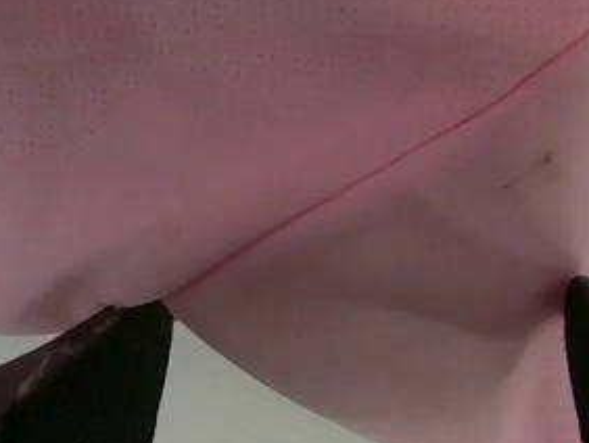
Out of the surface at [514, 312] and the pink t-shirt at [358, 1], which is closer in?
pink t-shirt at [358, 1]
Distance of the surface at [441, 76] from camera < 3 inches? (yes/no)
No
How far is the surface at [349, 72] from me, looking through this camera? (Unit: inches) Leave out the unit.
5.0
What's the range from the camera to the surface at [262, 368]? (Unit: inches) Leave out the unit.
6.6
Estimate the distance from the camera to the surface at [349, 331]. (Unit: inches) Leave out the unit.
6.2
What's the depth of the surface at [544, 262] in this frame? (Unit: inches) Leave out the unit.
5.7
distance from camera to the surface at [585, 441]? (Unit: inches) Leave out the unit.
5.2
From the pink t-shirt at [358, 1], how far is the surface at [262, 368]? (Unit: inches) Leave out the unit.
3.2
